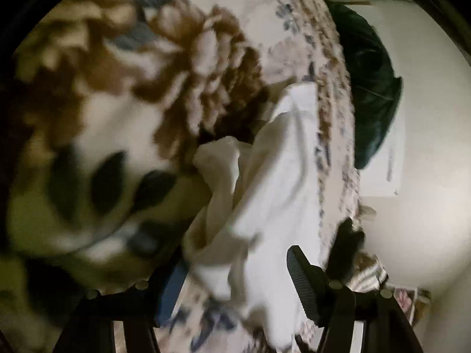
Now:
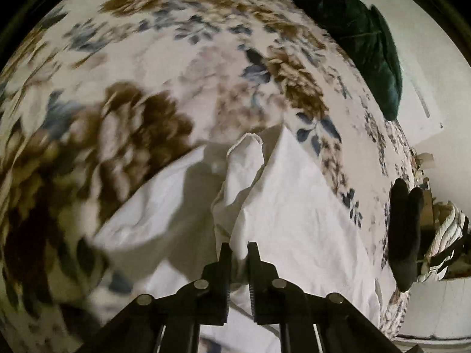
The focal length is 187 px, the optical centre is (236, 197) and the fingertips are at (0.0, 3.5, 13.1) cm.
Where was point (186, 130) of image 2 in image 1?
[263, 98]
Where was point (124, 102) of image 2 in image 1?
[226, 32]
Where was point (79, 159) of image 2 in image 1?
[162, 49]
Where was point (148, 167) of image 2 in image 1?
[226, 109]
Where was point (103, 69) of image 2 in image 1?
out of view
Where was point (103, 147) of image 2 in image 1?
[201, 59]
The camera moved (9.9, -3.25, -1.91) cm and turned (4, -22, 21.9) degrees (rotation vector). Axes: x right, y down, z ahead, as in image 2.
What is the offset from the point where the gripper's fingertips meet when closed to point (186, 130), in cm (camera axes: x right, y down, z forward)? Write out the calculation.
Same point in image 1: (263, 98)
Lens distortion: large, but it has little effect on this depth
With the camera's turn undone = (263, 98) rotated by (-4, 22, -21.9) degrees = (298, 89)
Disparity in x = 298 - 186 = 112 px
Pixels from centre = 298 - 236 = 62 px
Depth = (focal length * move right - pixels from centre * move ahead) / disparity = (187 * 9.9 - 62 * (-1.91)) / 112 = (1851.3 - (-118.42)) / 112 = 1969.72 / 112 = 17.6 cm
Right of the camera ≈ -5.0 cm
Down from the camera ≈ -6.9 cm
From the fingertips = (right, down, depth) - fingertips = (-5.0, -6.9, 17.6) - (0.0, 3.5, 13.1) = (-5.0, -10.4, 4.5) cm
Is that point where the fingertips would close? no
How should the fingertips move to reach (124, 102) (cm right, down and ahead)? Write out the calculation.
Same point in image 1: (226, 32)
Lens distortion: too large to triangulate
Depth ≈ 14.5 cm
Right of the camera ≈ -11.3 cm
Down from the camera ≈ -9.6 cm
From the fingertips = (right, down, depth) - fingertips = (-11.3, -9.6, 14.5) - (0.0, 3.5, 13.1) = (-11.3, -13.1, 1.4) cm
Is that point where the fingertips would close? no
